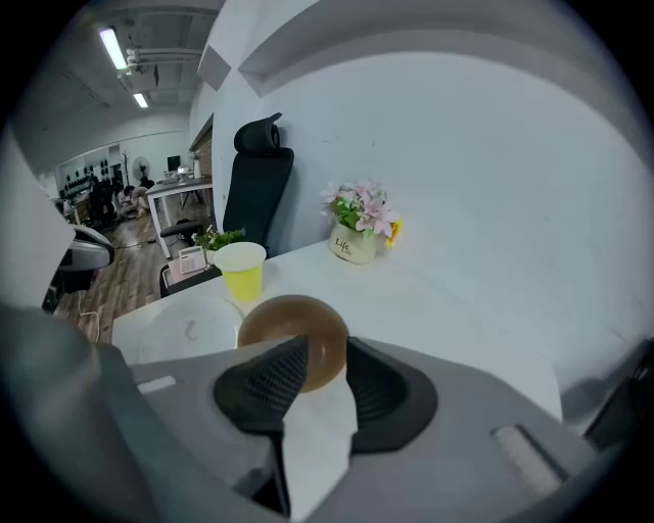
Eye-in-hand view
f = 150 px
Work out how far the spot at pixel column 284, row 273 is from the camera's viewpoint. Maybe 30.9 cm.
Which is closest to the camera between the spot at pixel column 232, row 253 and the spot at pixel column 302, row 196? The spot at pixel column 232, row 253 is in front.
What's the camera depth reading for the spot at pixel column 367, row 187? The spot at pixel column 367, row 187 sits about 32.3 cm away.
